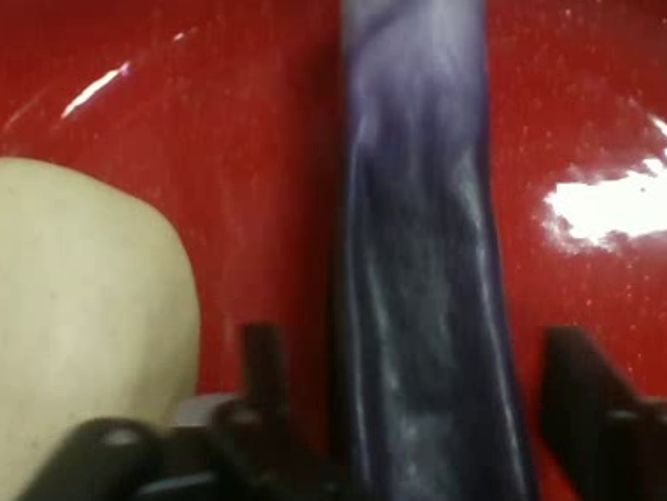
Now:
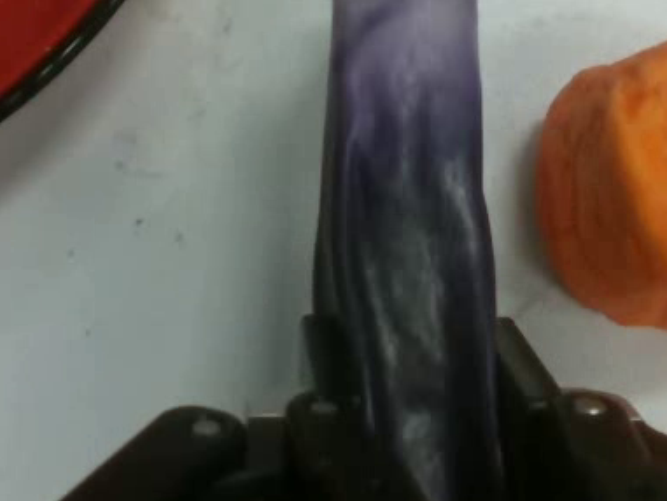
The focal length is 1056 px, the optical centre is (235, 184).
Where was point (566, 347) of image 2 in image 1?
out of view
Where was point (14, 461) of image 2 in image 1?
out of view
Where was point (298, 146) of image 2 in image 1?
out of view
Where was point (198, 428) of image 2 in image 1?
on the gripper
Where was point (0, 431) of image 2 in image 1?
out of view
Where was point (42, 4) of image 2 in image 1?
out of view
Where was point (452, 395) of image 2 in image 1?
moved
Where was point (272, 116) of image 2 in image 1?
out of view
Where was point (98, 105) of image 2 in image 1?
out of view
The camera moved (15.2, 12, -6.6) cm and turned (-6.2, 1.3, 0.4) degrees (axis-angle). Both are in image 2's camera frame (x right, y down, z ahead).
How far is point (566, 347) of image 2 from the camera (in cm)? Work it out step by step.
Match in image 1: out of view, so can't triangulate
Depth ≈ 24.5 cm
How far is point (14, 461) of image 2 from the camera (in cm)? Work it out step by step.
Match in image 1: out of view, so can't triangulate
Depth ≈ 25.4 cm
